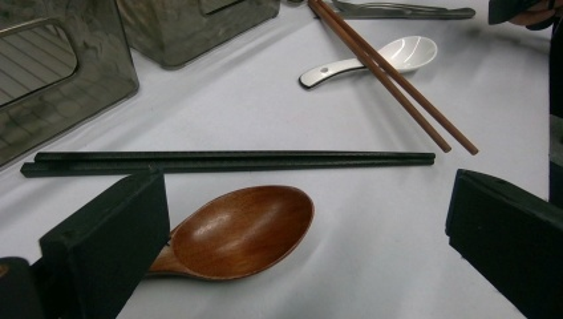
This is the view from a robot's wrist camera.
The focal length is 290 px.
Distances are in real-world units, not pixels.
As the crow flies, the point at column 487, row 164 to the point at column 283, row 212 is 0.160 m.
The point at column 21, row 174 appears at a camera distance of 0.150 m.
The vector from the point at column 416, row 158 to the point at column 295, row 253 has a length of 0.107 m.
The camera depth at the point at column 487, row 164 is 0.203 m.
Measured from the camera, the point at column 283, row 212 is 0.140 m away.
